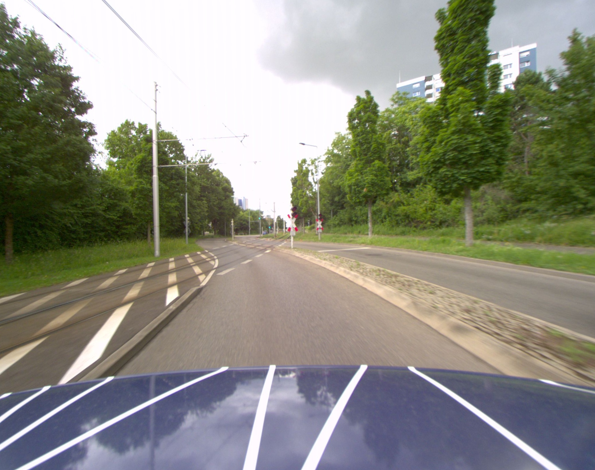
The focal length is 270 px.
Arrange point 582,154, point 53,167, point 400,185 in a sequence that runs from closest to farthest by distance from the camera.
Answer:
point 53,167 < point 582,154 < point 400,185

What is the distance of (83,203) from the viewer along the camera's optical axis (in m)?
18.7

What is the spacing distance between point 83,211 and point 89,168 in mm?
9453

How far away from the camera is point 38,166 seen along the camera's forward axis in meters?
9.34

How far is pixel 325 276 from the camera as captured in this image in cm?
878

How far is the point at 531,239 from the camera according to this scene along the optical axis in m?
14.5

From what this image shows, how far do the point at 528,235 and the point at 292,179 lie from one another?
33.6 metres

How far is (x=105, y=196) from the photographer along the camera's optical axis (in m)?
25.4

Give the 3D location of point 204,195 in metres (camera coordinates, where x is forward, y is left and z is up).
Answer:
(51.45, 18.47, 7.66)

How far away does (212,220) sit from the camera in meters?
68.3

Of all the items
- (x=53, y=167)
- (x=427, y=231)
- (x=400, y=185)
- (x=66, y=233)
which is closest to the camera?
(x=53, y=167)

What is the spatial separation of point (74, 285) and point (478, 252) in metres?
14.6

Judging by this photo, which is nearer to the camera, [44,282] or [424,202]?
[44,282]

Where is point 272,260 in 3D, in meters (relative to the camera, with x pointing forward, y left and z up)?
(14.08, 1.39, -1.32)

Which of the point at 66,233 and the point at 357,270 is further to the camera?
the point at 66,233

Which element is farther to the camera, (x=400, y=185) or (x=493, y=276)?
(x=400, y=185)

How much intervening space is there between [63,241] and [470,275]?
24.0 m

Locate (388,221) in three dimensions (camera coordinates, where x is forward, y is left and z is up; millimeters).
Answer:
(26995, -8552, 1285)

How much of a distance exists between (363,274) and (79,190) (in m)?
12.4

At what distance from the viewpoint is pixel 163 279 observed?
9.25 metres

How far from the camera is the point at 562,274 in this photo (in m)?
7.78

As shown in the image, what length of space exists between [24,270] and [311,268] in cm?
1087

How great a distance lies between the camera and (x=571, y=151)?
1652 centimetres
